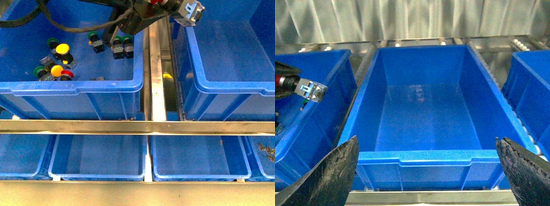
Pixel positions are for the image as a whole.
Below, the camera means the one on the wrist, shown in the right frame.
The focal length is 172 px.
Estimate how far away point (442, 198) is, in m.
0.38
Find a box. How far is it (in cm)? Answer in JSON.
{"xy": [436, 162], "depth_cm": 29.6}
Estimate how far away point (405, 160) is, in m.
0.30
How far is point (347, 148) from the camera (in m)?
0.09
